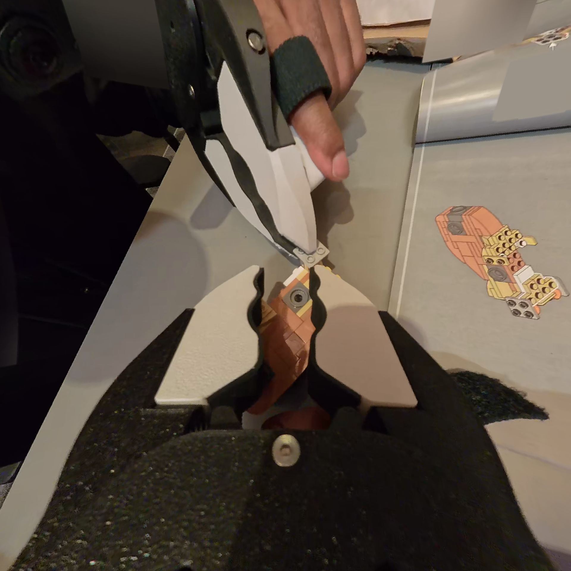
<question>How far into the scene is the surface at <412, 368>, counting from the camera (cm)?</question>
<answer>I'd estimate 7.2 cm.</answer>
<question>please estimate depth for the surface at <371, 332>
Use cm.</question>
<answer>About 8.4 cm.</answer>
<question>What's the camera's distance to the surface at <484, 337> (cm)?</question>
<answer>12.2 cm or so.</answer>
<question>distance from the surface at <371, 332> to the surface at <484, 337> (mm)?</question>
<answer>Around 81 mm.</answer>
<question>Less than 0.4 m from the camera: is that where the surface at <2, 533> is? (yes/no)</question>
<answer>Yes.</answer>
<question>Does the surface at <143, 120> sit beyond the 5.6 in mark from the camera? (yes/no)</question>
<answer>Yes.</answer>
